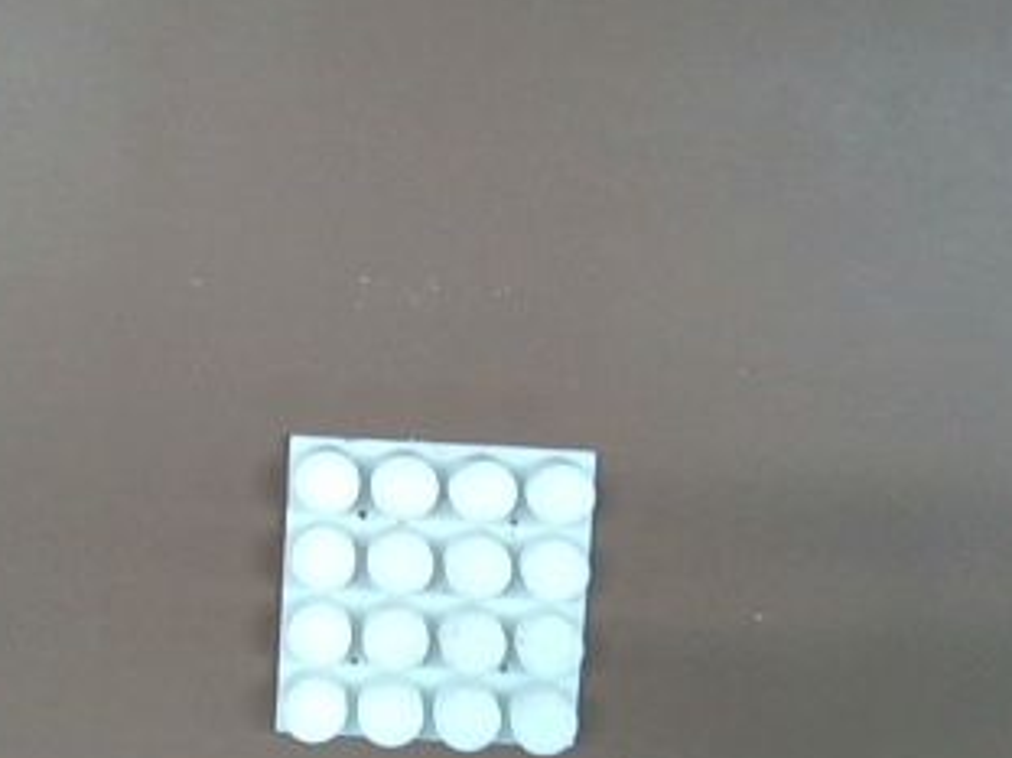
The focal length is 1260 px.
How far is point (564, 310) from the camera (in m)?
0.520
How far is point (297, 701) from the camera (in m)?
0.521
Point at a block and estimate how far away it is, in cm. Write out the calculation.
Position in the image: (437, 557)
Edges: (284, 588), (587, 603)
Span in the image = √((587 − 284)² + (603 − 588)²) = 303 px
Physical span ≈ 12.5 cm
Distance from the camera = focal length × physical span / span in the image = 1260 × 12.5 / 303 = 52.0 cm
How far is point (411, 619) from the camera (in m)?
0.517
